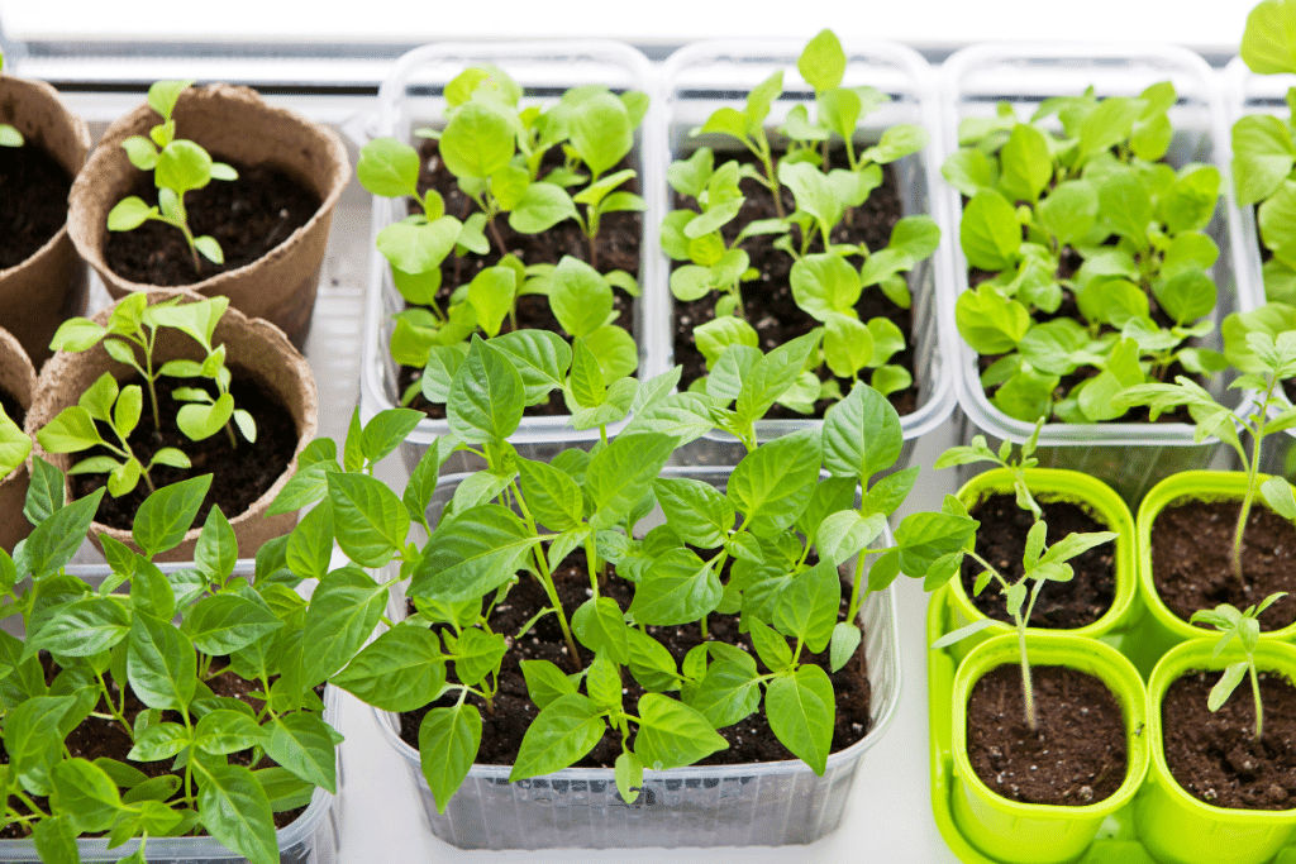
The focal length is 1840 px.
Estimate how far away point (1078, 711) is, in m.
0.601
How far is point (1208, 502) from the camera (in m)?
0.640
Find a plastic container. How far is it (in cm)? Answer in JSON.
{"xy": [666, 791], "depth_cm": 57.9}
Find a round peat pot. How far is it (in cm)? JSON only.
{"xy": [172, 343], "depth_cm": 65.9}
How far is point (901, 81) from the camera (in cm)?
72.6
